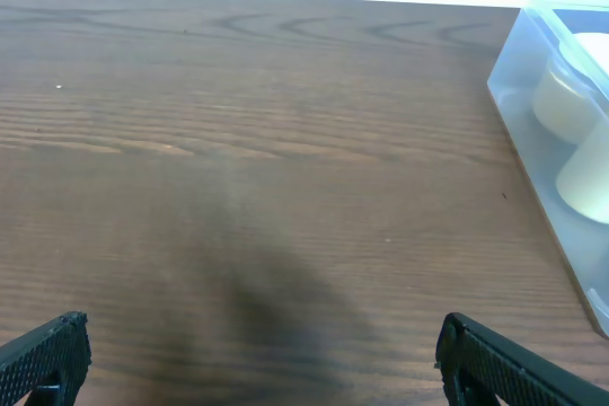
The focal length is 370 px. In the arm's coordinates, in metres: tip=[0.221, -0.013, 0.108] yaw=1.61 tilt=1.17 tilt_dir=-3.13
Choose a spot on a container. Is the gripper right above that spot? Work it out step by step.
Container: pixel (553, 79)
Spot straight below the gripper: below the image
Offset right in the image ≈ 0.232 m
Offset up in the image ≈ 0.221 m
Image right, in the arm's axes = (cos(yaw), sin(yaw)) = (cos(1.61), sin(1.61)) = (-0.039, 0.999)
Image up, in the arm's axes = (-sin(yaw), cos(yaw)) = (-0.999, -0.039)
Move = offset right × image right + offset up × image up = 0.232 × (-0.039, 0.999) + 0.221 × (-0.999, -0.039) = (-0.230, 0.223) m
Goal = tip + move = (0.221, -0.013) + (-0.230, 0.223) = (-0.009, 0.210) m
Distance to move = √((-0.230)² + 0.223²) = 0.320 m
Lined up (within 0.02 m)? 0.320 ≥ 0.02, so no
